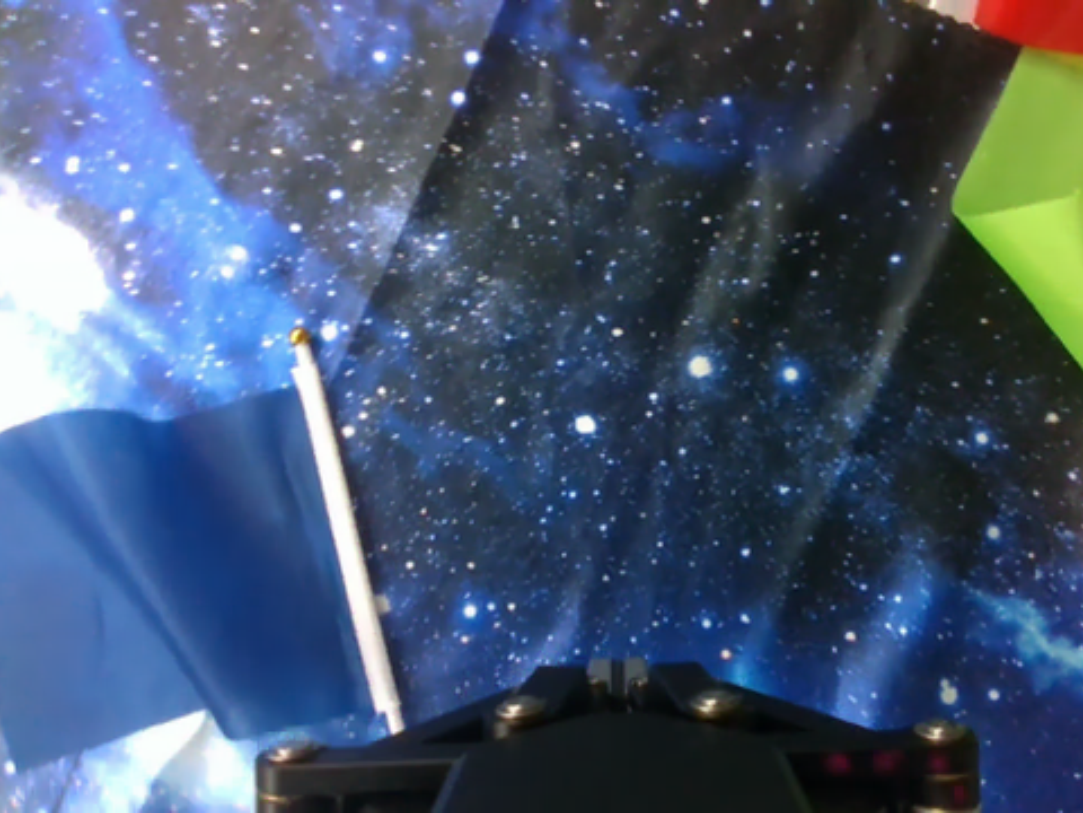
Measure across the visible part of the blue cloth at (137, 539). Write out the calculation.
Physical size ≈ 12.9 cm
Endpoints: (108, 411), (179, 715)
Apparent size = √((179 − 108)² + (715 − 411)²) = 312 px
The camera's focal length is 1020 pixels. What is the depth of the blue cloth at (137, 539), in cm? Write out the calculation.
Distance = focal length × physical size / apparent size = 1020 × 12.9 / 312 = 42.2 cm
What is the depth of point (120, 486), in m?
0.41
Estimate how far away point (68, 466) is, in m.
0.41
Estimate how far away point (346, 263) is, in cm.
43.1
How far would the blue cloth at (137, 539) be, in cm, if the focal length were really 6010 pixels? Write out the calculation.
Distance = focal length × physical size / apparent size = 6010 × 12.9 / 312 = 248.5 cm
